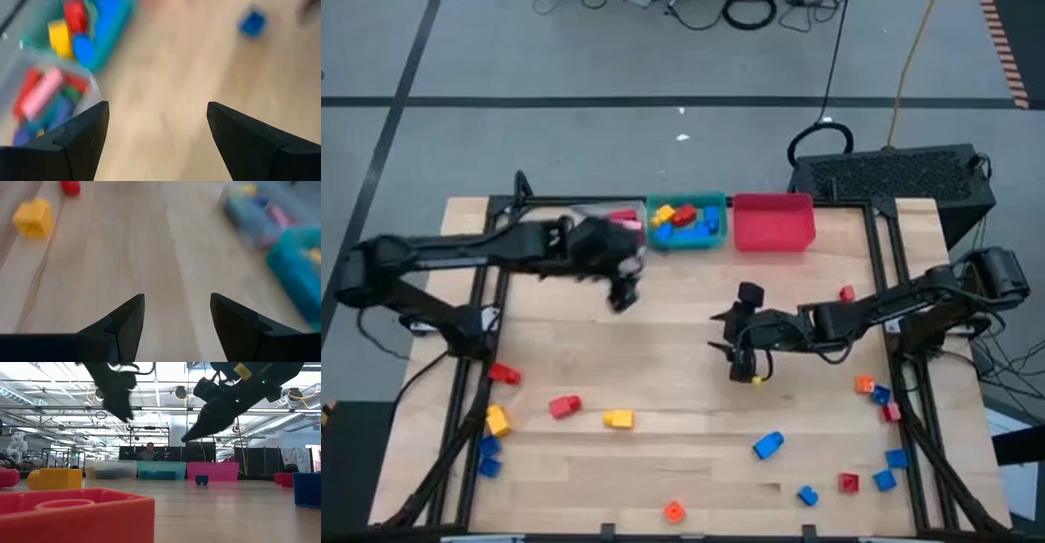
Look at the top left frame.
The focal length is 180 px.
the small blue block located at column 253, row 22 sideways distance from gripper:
Right 16 cm
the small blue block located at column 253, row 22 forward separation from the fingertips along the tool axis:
20 cm
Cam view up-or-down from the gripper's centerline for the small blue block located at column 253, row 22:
Up
